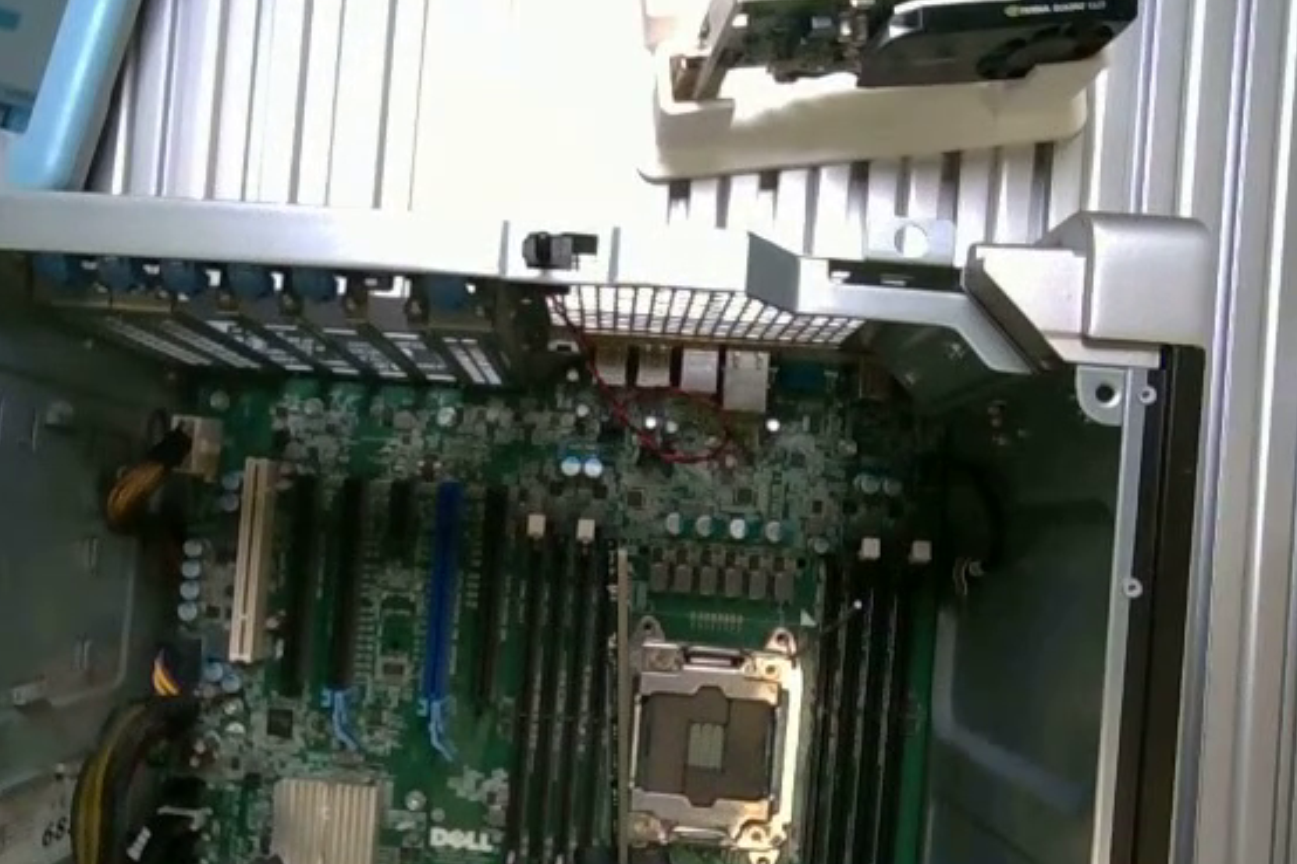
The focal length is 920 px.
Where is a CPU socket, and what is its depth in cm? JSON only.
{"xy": [715, 755], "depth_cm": 38.8}
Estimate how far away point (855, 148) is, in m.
0.41
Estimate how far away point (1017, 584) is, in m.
0.32
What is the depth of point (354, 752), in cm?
39.6
